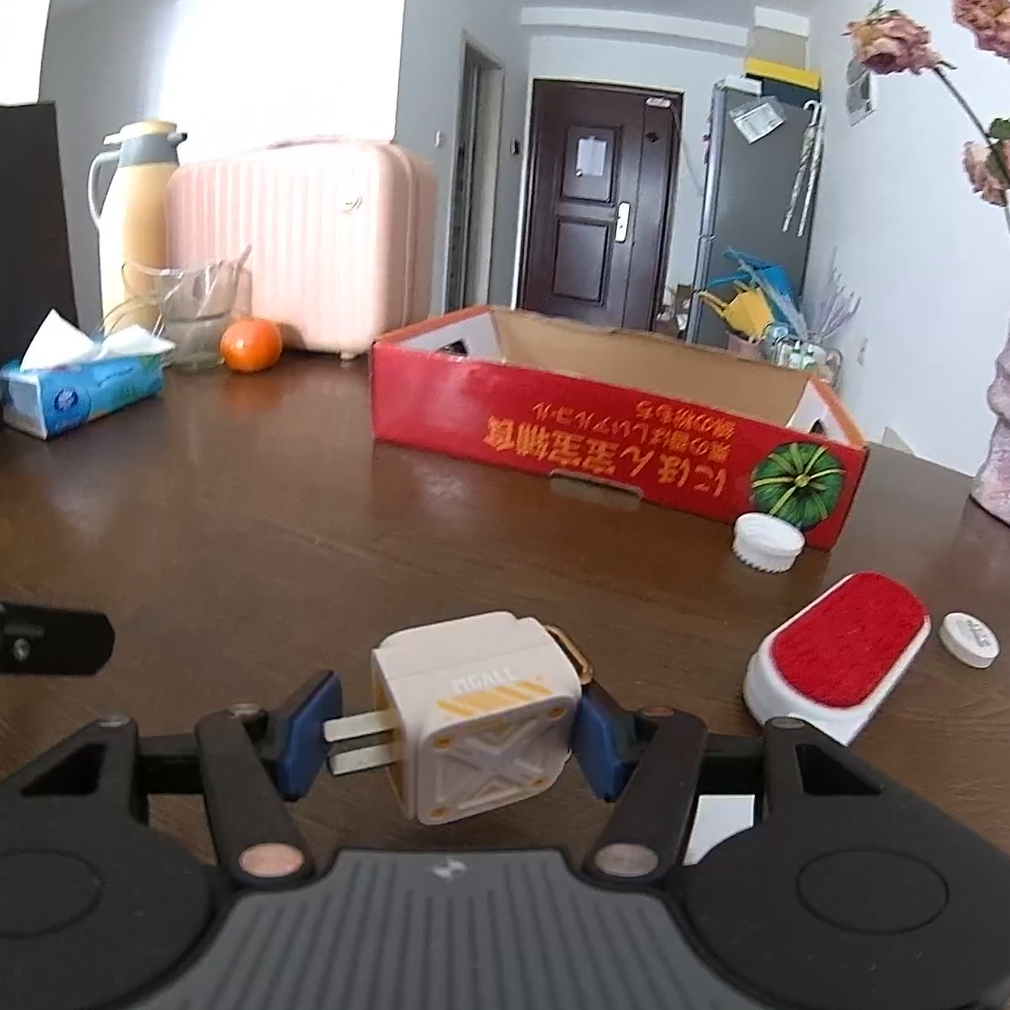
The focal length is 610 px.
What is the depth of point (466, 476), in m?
0.376
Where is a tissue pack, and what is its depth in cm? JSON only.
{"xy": [81, 393], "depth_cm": 41.9}
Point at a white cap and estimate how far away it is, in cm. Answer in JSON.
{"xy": [766, 542], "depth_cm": 29.8}
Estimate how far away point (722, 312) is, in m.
2.401
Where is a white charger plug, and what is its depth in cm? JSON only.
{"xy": [476, 722], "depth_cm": 11.2}
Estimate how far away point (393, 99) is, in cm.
223.0
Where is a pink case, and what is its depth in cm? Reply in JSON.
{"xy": [294, 238], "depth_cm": 55.2}
